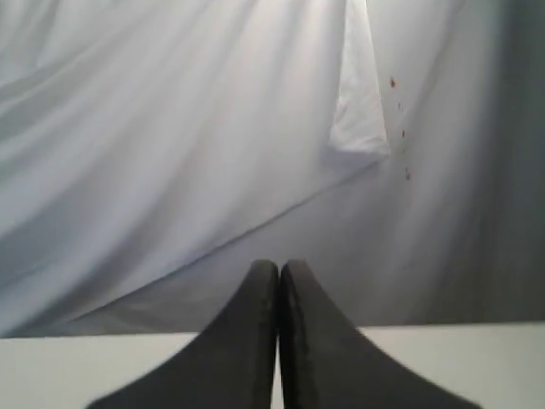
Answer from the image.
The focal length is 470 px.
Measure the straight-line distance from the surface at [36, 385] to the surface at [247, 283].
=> ~728mm
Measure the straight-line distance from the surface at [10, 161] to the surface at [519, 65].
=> ~1359mm
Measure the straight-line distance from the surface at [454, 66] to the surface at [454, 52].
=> ~32mm
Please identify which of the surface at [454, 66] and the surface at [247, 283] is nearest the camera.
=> the surface at [247, 283]
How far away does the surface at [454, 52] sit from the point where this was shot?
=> ~1171mm
